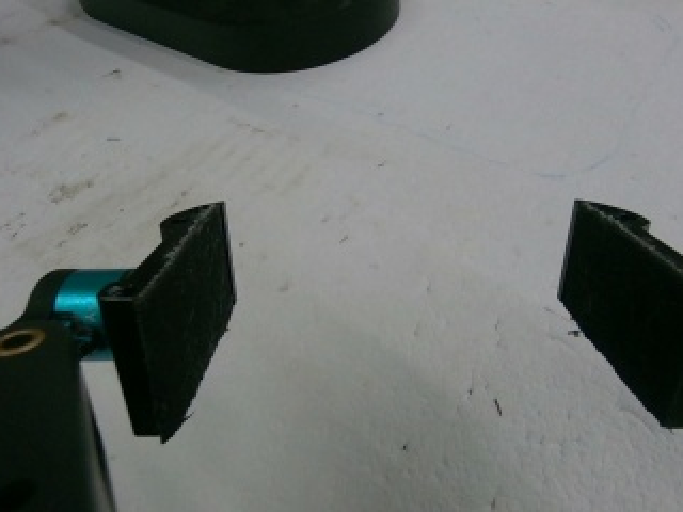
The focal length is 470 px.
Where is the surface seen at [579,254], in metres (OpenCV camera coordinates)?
(0.054, 0.000, 0.102)

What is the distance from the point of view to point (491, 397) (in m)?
0.146

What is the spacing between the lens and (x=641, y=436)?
13.2 cm

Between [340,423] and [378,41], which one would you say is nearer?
[340,423]

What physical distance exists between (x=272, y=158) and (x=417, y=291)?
0.354 ft

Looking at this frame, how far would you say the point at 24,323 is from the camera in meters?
0.071

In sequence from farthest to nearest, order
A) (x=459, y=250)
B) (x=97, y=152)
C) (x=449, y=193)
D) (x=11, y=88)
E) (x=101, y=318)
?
(x=11, y=88) → (x=97, y=152) → (x=449, y=193) → (x=459, y=250) → (x=101, y=318)

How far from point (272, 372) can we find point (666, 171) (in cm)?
18.5

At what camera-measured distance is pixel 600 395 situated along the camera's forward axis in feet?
0.463

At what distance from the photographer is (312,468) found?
0.459 ft

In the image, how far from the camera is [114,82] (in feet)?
1.005

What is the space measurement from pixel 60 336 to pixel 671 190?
219 millimetres

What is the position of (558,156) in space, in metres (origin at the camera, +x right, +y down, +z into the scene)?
(0.100, -0.046, 0.209)

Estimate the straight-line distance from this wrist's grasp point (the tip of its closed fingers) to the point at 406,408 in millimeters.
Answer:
56

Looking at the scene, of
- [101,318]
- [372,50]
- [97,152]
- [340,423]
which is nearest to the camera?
[101,318]

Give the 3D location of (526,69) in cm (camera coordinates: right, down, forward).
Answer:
(10.5, -10.6, 25.7)

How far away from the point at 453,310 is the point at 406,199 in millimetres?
60

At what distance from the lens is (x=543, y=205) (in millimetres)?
192

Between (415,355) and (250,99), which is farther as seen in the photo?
(250,99)

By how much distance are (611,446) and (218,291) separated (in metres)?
0.120

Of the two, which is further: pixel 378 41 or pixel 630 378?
pixel 378 41

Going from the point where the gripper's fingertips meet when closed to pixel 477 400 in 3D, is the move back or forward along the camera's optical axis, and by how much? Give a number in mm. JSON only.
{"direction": "forward", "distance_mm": 34}

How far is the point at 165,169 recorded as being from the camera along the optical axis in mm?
242

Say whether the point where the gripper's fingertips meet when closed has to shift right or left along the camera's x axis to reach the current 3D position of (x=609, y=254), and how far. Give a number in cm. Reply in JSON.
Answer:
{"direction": "right", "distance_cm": 4.1}

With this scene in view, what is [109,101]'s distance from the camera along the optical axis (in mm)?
291

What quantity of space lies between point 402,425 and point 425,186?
0.108 meters

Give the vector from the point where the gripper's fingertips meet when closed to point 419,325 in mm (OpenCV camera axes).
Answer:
(15, 18, 53)
